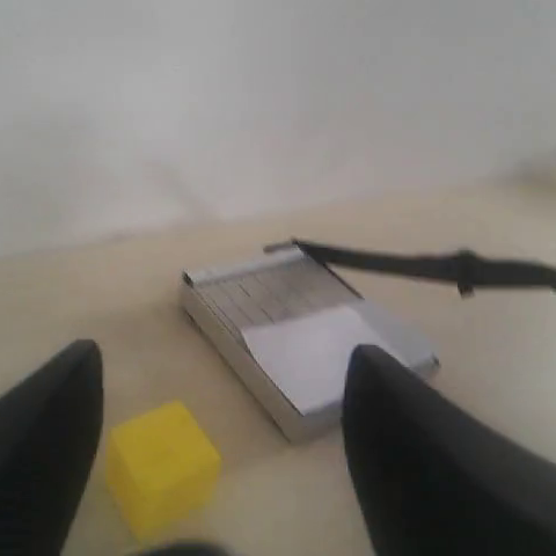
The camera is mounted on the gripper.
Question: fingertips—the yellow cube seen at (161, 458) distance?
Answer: 12.2 inches

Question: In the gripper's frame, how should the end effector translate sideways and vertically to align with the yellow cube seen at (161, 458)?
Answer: 1.7 inches left, then 8.3 inches down

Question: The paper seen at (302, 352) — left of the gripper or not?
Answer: no

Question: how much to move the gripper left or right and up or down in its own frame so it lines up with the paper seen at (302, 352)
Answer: 3.2 inches right, then 8.4 inches down

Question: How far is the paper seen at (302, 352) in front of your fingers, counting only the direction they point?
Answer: 14.8 inches

